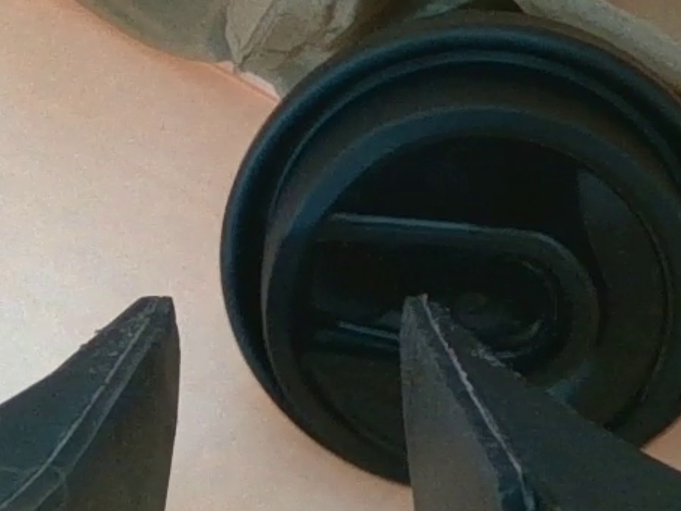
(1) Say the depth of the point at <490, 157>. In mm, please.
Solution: 169
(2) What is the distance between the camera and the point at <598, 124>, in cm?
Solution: 16.5
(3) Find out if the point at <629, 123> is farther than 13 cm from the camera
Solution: yes
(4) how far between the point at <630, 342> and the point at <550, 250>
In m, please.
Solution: 0.026
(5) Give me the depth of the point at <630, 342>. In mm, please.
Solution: 182
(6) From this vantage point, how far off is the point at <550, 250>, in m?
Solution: 0.171
